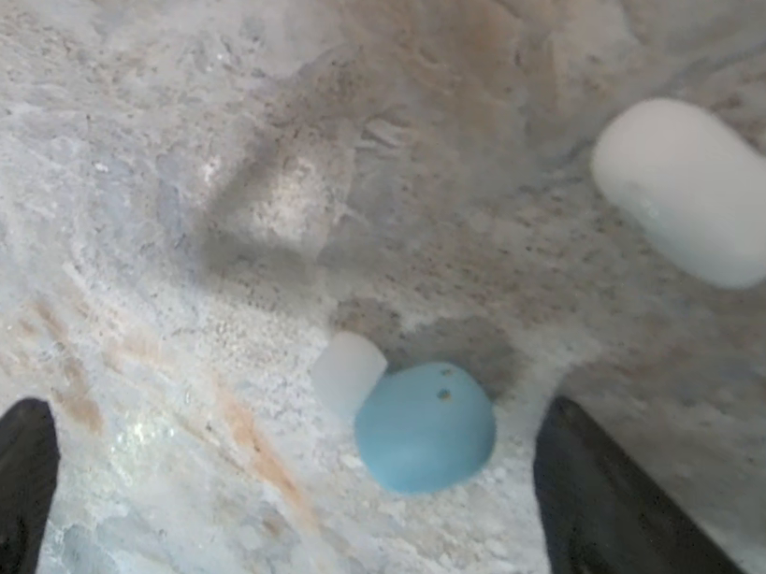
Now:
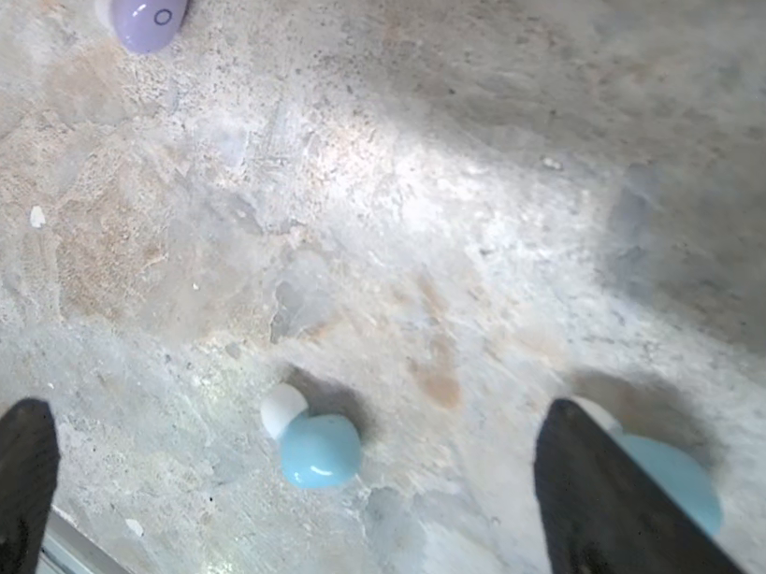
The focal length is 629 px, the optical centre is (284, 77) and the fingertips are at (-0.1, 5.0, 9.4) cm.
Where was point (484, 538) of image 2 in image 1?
[160, 552]
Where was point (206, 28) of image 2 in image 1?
out of view
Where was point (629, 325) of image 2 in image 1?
[200, 312]
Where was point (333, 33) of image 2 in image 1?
out of view
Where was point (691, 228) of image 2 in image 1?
[216, 208]
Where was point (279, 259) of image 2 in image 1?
out of view
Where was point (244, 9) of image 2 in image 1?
out of view
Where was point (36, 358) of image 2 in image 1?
out of view
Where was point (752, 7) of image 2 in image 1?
out of view
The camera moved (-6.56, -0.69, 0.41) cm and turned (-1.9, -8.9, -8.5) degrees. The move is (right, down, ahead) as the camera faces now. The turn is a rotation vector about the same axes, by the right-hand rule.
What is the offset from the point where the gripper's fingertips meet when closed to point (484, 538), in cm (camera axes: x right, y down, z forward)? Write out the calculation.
Same point in image 1: (160, 552)
Lens distortion: small
Without the rotation = (160, 552) rotated by (1.9, 8.9, 8.5) degrees = (197, 493)
Shift in x = 197 - 484 = -287 px
Pixels from centre = 197 - 284 = -87 px
Depth = (focal length * move right - pixels from centre * move ahead) / shift = (629 * (-6.56) - (-87) * 0.41) / (-287) = (-4126.24 - (-35.67)) / (-287) = -4090.57 / (-287) = 14.3 cm
Right of the camera: about 4.6 cm
Down from the camera: about 9.8 cm
Offset = (right, down, depth) - fingertips = (4.6, 9.8, 14.3) - (-0.1, 5.0, 9.4) = (4.7, 4.8, 4.9) cm
Between the fingers? no
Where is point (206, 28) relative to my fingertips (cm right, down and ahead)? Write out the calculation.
Same point in image 1: out of view, so can't triangulate
Estimated depth: about 15.1 cm
Right of the camera = (x - centre x) * depth / focal length = (206 - 284) * 15.1 / 629 = -1.9 cm
Down from the camera = (y - centre y) * depth / focal length = (28 - 77) * 15.1 / 629 = -1.2 cm
Offset = (right, down, depth) - fingertips = (-1.9, -1.2, 15.1) - (-0.1, 5.0, 9.4) = (-1.8, -6.2, 5.7) cm
Between the fingers? no
